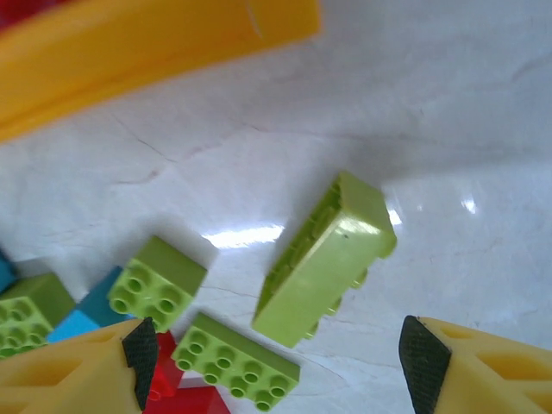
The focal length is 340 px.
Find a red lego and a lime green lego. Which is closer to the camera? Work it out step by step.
Red lego: pixel (167, 377), depth ≈ 17.8 cm
Lime green lego: pixel (348, 232), depth ≈ 10.5 cm
Depths: 10.5 < 17.8
Closer: lime green lego
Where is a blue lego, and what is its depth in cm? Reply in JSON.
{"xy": [92, 314], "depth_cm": 14.7}
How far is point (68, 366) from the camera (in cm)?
6.9
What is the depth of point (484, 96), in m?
0.11
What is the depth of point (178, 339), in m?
0.19
